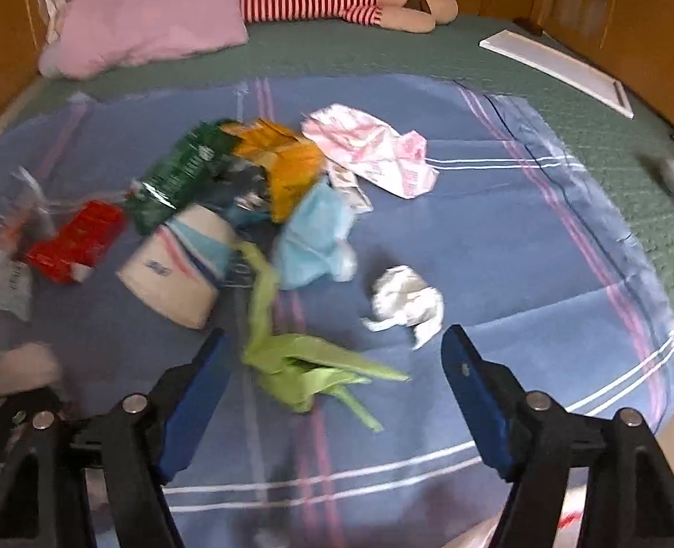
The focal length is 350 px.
I want the depth gap: how far behind point <585, 149> is the white board at <560, 70>?

282 mm

I want the depth gap: how far behind the light green wrapper at <309, 367> is the white paper ball at <405, 301>?

35 mm

I want the depth gap: how far behind the light blue bag at <315, 236> is the striped stuffed toy at <343, 0>?

514 mm

I want the depth gap: how far behind point <380, 423> is the green mattress at <599, 128>?

327 mm

I want the depth gap: how far behind point <233, 444> is point <315, 170>?

79 mm

